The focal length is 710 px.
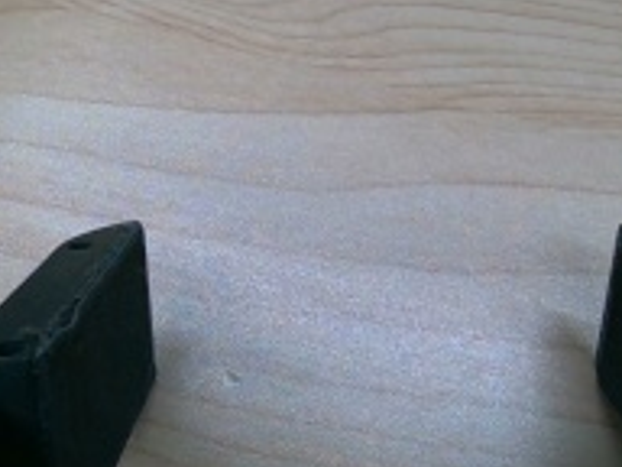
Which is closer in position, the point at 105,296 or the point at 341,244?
the point at 105,296

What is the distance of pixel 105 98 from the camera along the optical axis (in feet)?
0.428

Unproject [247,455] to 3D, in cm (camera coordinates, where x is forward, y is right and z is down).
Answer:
(9.9, -0.9, 3.1)

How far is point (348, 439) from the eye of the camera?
0.328ft

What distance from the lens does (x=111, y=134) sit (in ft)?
0.416

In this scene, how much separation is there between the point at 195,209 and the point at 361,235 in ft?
0.092

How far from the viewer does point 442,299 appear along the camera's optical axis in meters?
0.111

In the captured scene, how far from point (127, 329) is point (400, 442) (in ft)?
0.140

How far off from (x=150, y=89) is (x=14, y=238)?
37mm

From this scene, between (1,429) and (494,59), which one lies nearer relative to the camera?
(1,429)

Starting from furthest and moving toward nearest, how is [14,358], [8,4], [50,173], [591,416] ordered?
[8,4] > [50,173] > [591,416] > [14,358]

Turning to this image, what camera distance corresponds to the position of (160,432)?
101 mm

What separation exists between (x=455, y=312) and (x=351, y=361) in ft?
0.060

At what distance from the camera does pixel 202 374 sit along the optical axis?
4.13 inches

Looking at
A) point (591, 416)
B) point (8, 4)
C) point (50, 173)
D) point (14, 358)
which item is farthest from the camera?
point (8, 4)

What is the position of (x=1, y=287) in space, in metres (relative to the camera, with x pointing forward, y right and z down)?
(0.112, -0.049, 0.009)

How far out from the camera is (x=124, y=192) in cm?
12.1

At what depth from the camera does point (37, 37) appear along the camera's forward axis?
0.454ft

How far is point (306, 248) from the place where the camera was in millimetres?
115

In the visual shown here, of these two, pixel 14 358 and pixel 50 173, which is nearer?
pixel 14 358

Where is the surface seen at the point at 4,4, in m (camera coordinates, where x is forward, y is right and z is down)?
(0.143, -0.062, -0.046)

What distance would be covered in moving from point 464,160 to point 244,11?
5.4cm

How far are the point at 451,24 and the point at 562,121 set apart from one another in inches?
1.18
